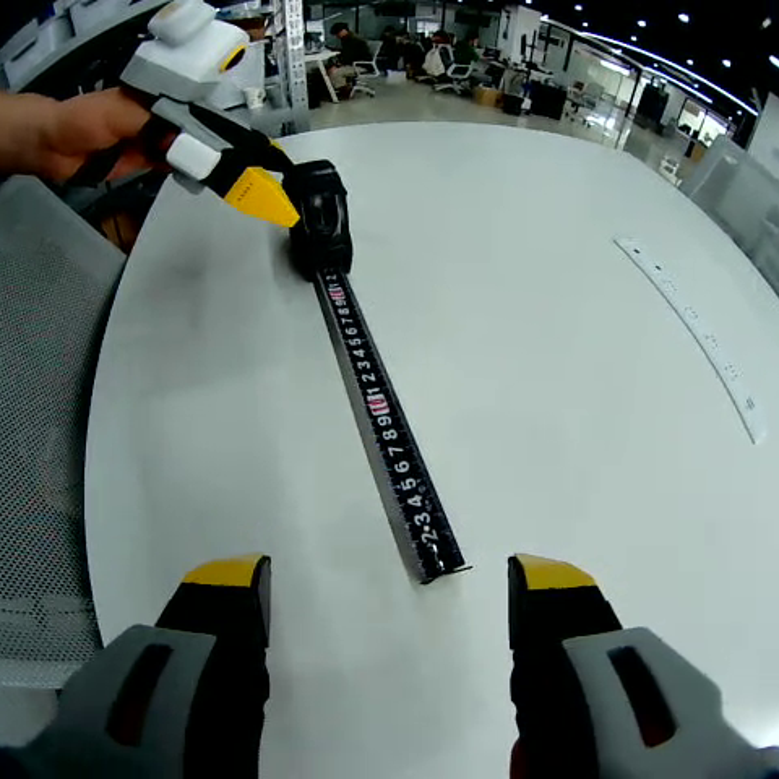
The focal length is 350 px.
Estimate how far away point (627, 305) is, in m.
0.262
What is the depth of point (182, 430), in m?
0.201
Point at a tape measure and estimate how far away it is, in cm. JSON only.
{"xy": [411, 503], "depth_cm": 16.6}
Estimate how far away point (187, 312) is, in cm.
25.4
